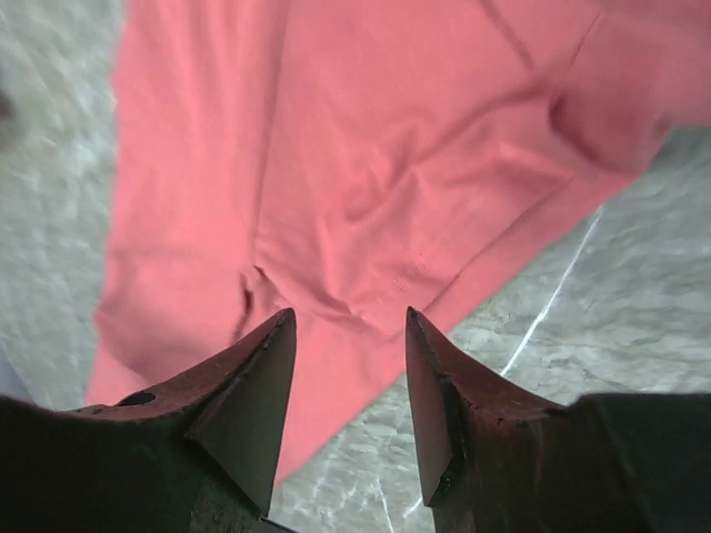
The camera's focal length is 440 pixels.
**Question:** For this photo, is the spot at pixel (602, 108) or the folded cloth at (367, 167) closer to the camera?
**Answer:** the spot at pixel (602, 108)

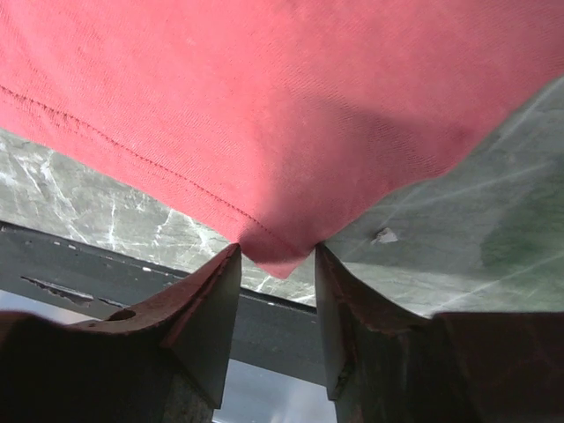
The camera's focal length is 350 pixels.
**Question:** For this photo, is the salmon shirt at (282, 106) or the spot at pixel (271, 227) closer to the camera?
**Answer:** the salmon shirt at (282, 106)

